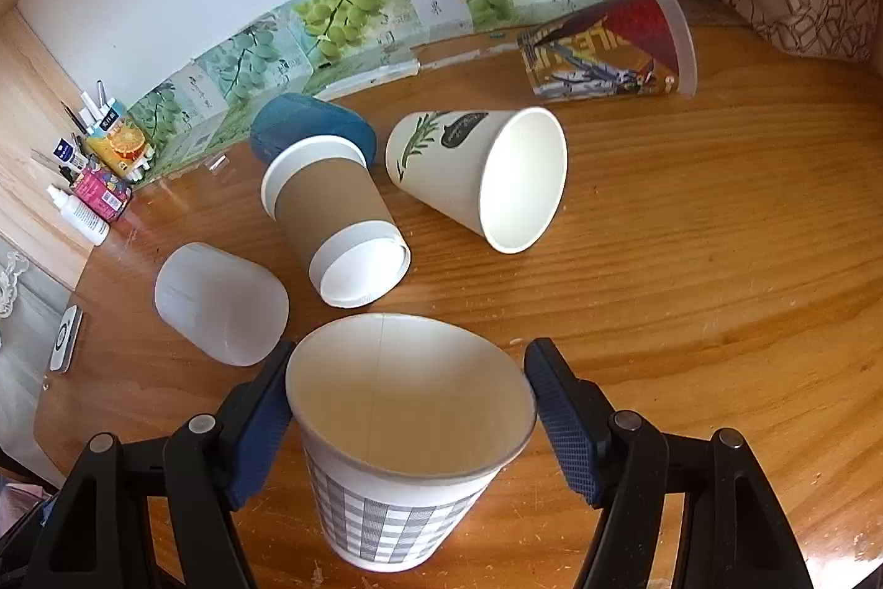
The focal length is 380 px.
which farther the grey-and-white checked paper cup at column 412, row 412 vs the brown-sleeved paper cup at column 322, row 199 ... The brown-sleeved paper cup
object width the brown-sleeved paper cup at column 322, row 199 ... 5.4 centimeters
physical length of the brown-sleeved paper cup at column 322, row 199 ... 10.0 centimeters
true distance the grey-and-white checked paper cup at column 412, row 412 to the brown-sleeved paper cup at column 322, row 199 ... 13.1 centimeters
